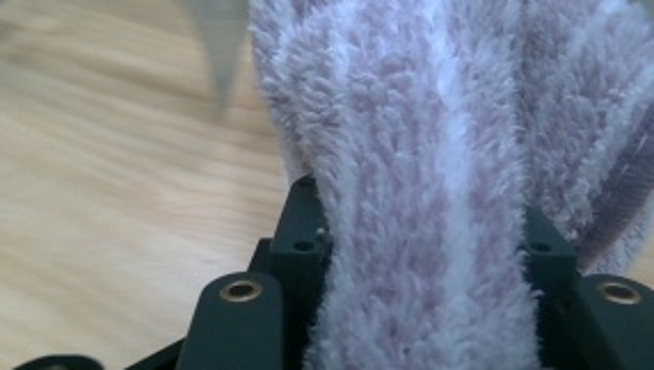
Quick one: depth of the cloth at (415, 94)? Roughly 8.2 centimetres.
Which sits closer to the camera, the spot at pixel (149, 243) or the spot at pixel (314, 314), in this frame? That's the spot at pixel (314, 314).
Distance of the spot at pixel (234, 295) from the lens? Looks like 7.4 centimetres.
How far does the camera sit from the spot at pixel (76, 341)? 15.2 centimetres from the camera.
i need the depth for the spot at pixel (51, 106) Estimated at 22.9 centimetres.
Estimate the camera's range to the spot at pixel (254, 183). The spot at pixel (254, 183) sits about 19.7 centimetres away.
